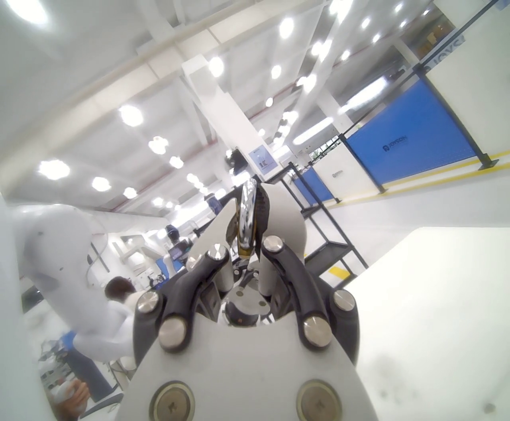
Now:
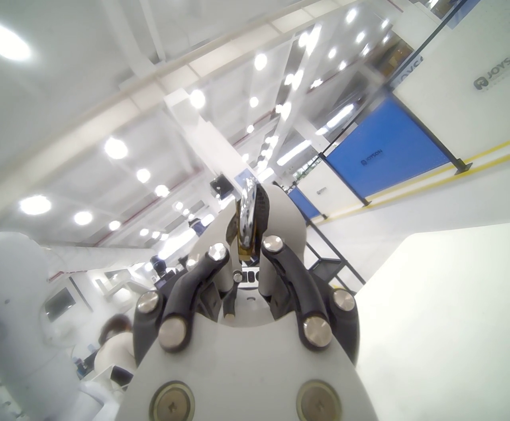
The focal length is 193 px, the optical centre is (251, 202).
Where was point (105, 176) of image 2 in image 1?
[122, 144]
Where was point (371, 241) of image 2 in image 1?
[381, 229]
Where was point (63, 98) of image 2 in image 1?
[82, 62]
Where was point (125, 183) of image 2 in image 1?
[141, 152]
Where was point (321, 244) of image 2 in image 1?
[330, 228]
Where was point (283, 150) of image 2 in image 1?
[302, 128]
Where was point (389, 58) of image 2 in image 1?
[428, 34]
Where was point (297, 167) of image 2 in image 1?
[315, 146]
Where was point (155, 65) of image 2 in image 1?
[174, 28]
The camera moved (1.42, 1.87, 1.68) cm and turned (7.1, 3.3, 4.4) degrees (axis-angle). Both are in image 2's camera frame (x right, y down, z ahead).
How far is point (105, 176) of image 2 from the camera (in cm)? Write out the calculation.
Match in image 1: (122, 144)
Lens distortion: small
Corrected for the turn = (122, 144) rotated by (-7.1, -3.3, -4.4) degrees = (106, 178)
Parallax in y = 178 - 176 = 2 px, too small to triangulate
Depth by eye ≈ 351.1 cm
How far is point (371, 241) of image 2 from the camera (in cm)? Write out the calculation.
Match in image 1: (381, 229)
Lens distortion: small
Corrected for the turn = (381, 229) rotated by (-7.1, -3.3, -4.4) degrees = (371, 243)
Parallax in y = 243 - 241 = 2 px, too small to triangulate
Depth by eye ≈ 211.9 cm
